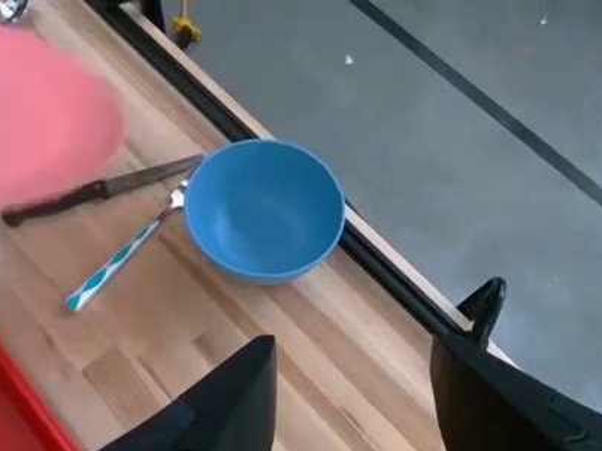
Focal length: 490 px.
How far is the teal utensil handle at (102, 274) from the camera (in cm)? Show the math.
True size ≈ 12.9 cm
Edge pixels: (69, 308), (162, 215)
Size in pixels = √((162 - 69)² + (308 - 215)²) = 132 px
Depth = focal length × true size / size in pixels = 490 × 12.9 / 132 = 47.9 cm
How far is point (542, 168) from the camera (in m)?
1.760
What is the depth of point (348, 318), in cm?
49.3
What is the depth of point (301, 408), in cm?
45.0
